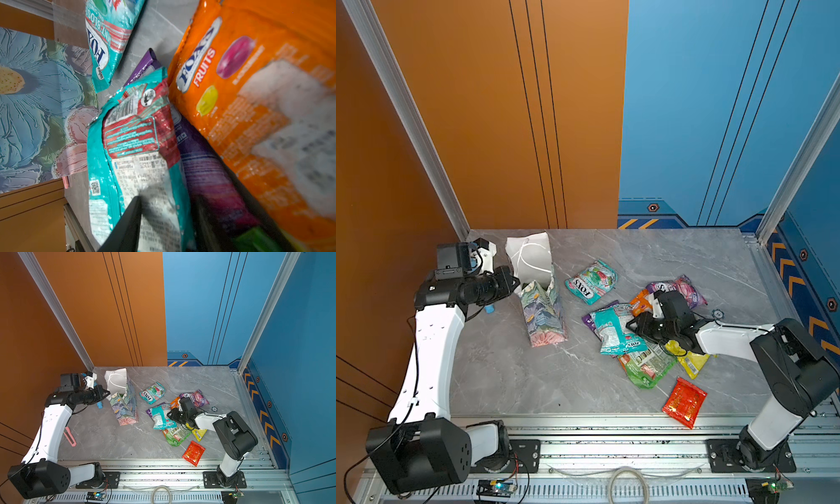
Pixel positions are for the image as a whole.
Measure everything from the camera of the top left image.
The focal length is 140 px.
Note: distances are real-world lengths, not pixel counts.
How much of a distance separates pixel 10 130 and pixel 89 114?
0.317 ft

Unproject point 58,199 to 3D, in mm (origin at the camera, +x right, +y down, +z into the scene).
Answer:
(-448, 279, 583)

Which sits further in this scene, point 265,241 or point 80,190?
point 80,190

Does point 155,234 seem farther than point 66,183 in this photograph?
No

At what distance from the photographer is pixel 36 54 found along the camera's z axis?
21.3 cm

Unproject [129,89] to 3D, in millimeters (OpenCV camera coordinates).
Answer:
(-28, -25, 103)

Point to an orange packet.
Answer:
(254, 109)

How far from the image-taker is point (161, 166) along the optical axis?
0.079 meters

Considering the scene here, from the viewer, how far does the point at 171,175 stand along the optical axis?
77mm

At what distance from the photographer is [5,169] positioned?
6.98 inches

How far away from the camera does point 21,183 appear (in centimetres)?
18.8

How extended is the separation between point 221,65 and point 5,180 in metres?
0.270

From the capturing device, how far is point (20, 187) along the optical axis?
0.615 ft

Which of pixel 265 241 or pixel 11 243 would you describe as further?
pixel 11 243

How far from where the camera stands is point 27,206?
1.703 feet

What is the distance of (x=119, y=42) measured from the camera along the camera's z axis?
0.156m

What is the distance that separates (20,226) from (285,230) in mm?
785

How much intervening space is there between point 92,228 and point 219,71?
151 mm
